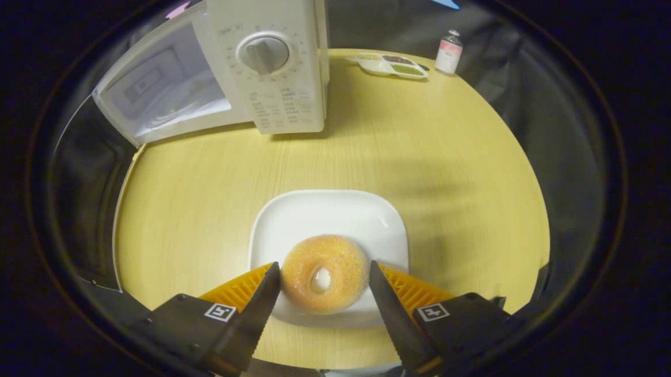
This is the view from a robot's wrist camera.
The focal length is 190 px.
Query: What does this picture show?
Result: It shows a wide-angle view of a two-fingered gripper at a doughnut on a white plate, on a wooden table with an open white microwave.
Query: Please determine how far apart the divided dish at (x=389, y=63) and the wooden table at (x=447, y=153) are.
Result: Approximately 305 millimetres
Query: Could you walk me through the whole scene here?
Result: A gripper with dark fingers and orange parts reaches toward a sugary ring doughnut on a white, rounded-square plate. The plate sits on a pale wooden tabletop, with a white microwave standing open behind it. A small divided dish and a little bottle with a pink and white label are near the far edge, and dark material surrounds the table.
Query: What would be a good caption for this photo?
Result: A gripper closes in on a doughnut beside an open microwave.
